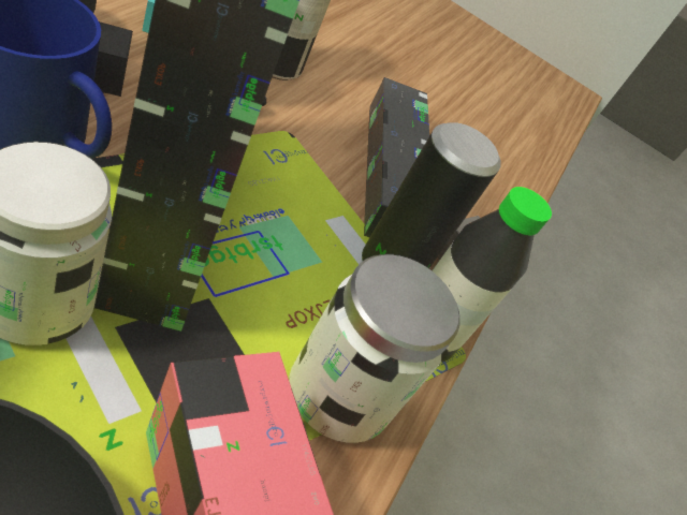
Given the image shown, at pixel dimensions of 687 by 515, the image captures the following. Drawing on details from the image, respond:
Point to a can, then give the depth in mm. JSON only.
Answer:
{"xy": [436, 194], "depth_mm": 473}

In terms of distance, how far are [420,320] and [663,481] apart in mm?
1259

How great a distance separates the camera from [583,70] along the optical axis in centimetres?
94.5

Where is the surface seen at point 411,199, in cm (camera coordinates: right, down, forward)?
(4.8, -4.1, 48.8)

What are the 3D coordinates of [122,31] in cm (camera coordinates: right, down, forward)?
(-18.2, -18.7, 57.0)

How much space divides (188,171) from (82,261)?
0.245 ft

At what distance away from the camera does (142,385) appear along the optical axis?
0.41 meters

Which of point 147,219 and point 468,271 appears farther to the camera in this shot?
point 468,271

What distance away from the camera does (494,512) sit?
1202mm

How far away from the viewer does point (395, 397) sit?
398 mm

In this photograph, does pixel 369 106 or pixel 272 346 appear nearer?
pixel 272 346

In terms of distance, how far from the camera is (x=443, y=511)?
1166 millimetres

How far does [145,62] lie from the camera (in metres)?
0.31

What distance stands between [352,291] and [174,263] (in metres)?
0.11

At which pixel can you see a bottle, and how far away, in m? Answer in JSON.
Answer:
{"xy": [491, 259], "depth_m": 0.440}

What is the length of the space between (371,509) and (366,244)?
210 millimetres

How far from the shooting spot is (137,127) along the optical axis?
334mm

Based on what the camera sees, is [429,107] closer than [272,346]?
No

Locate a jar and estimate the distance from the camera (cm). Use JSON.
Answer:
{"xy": [49, 240], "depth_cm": 34.0}

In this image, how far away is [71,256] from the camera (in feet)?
1.16
